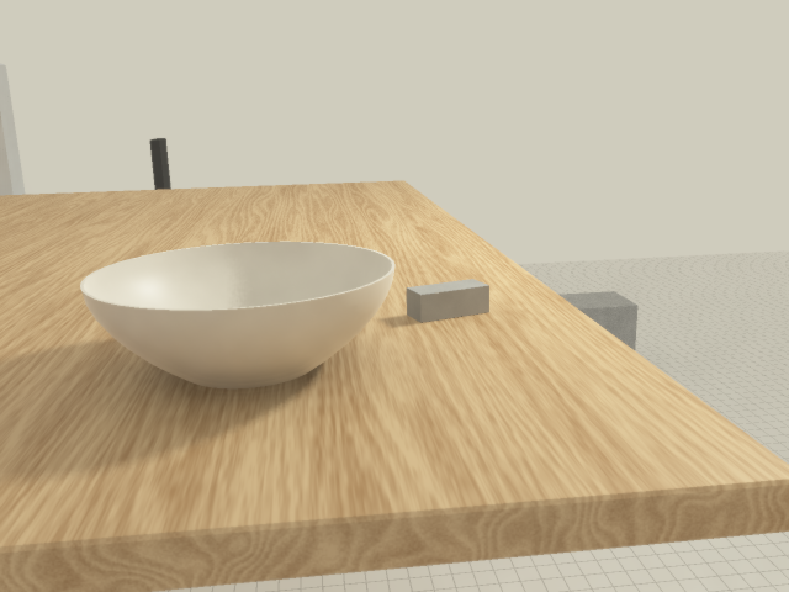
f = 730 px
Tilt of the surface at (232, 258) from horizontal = 71 deg
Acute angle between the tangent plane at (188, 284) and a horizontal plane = 56 deg
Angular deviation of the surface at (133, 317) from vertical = 11 deg
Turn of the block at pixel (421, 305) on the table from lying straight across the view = 24 deg
